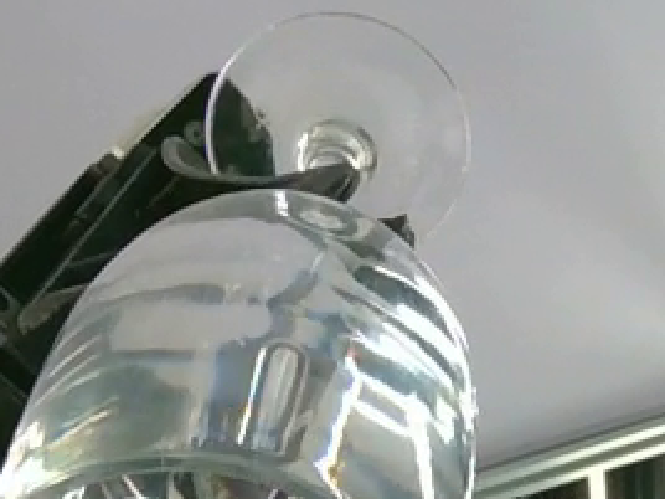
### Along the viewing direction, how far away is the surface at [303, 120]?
Looks like 13.1 inches.

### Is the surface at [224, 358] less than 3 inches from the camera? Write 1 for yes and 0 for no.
0

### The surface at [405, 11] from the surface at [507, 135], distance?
Somewhere around 4.8 inches.

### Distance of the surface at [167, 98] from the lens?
The depth is 30.1 inches.

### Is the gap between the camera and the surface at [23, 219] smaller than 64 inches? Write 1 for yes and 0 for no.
1

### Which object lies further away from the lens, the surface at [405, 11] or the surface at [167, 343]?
The surface at [405, 11].

